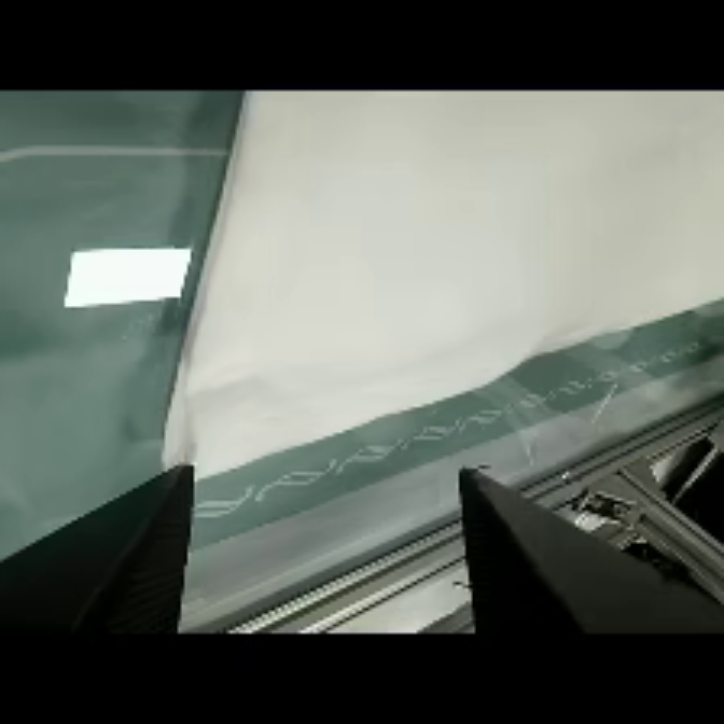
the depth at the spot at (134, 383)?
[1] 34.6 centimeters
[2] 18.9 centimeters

2

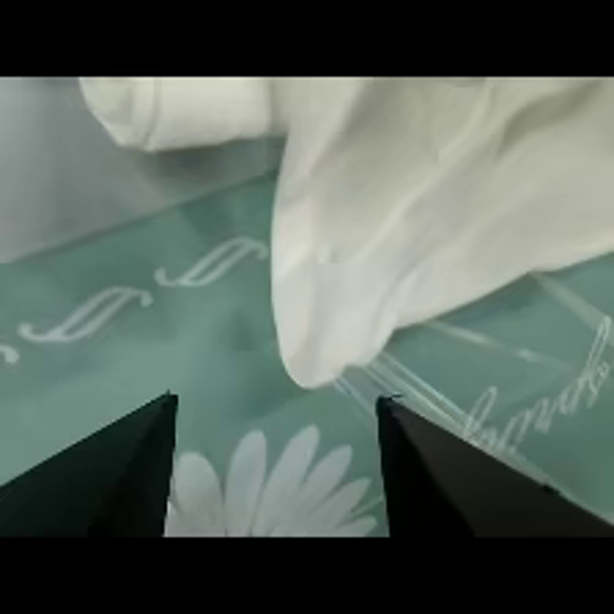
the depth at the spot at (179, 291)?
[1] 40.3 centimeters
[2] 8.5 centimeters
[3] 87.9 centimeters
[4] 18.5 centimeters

4

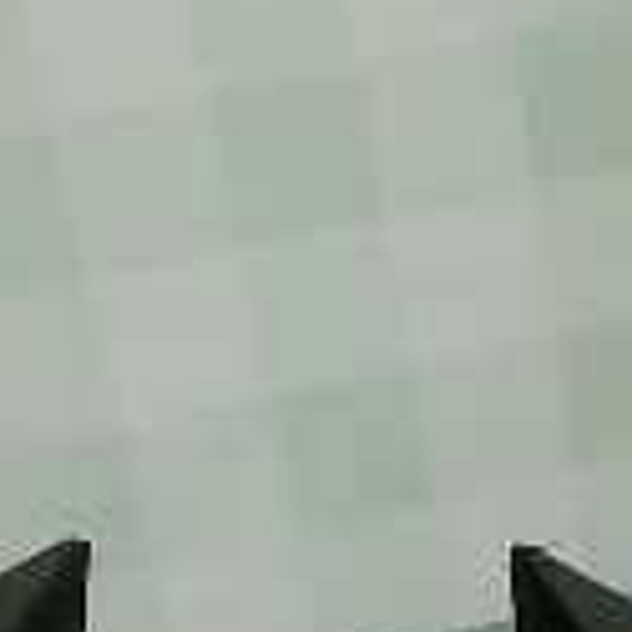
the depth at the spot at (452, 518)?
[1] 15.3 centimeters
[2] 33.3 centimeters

2

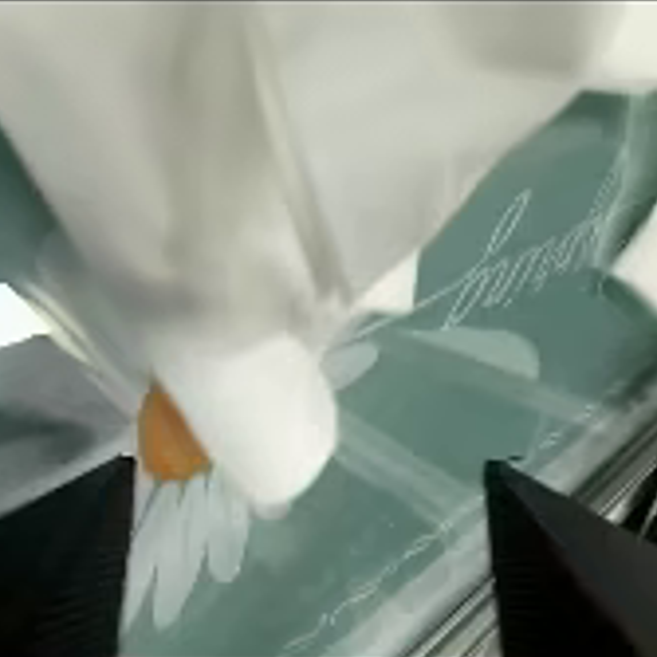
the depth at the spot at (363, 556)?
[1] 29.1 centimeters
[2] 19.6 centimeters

1

